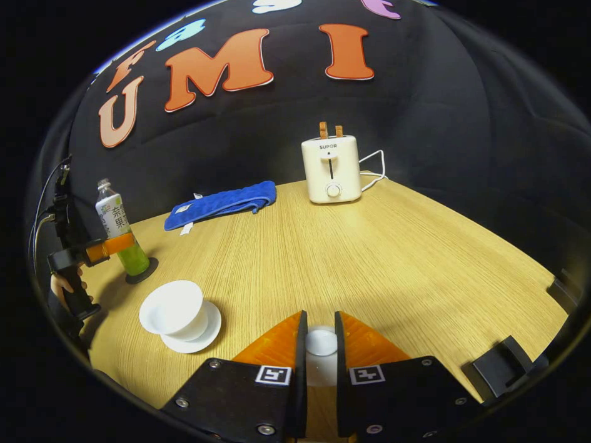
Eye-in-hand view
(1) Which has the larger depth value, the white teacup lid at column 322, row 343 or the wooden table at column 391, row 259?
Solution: the wooden table
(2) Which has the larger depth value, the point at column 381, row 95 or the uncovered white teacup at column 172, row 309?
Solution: the point at column 381, row 95
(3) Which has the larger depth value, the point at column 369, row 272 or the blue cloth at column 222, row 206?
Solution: the blue cloth at column 222, row 206
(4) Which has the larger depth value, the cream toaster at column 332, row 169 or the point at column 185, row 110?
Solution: the point at column 185, row 110
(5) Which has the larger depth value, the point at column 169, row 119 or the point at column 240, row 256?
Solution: the point at column 169, row 119
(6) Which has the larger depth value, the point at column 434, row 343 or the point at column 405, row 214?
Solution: the point at column 405, row 214
